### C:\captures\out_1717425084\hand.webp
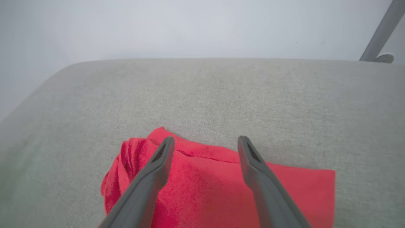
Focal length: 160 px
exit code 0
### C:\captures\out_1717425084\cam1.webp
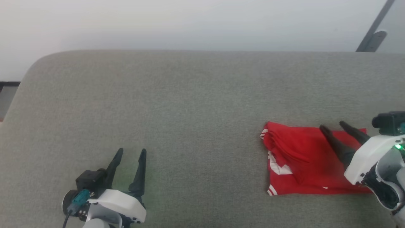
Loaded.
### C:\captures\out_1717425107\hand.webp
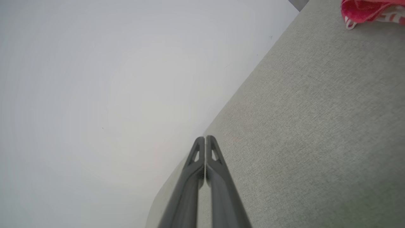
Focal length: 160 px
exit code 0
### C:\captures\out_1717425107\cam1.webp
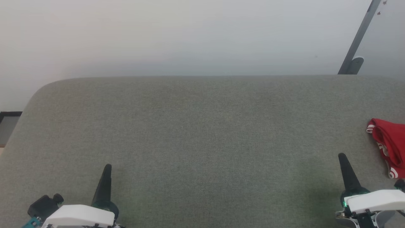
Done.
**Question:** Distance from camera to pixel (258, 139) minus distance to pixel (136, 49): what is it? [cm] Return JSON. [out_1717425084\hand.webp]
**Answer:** {"answer_cm": -38.0}

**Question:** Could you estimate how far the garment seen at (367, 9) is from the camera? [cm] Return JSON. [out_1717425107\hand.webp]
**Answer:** {"answer_cm": 15.5}

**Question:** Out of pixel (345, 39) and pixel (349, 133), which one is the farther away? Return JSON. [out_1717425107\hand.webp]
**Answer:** {"answer": "pixel (345, 39)"}

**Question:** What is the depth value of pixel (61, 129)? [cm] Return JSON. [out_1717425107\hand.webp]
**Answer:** {"answer_cm": 57.3}

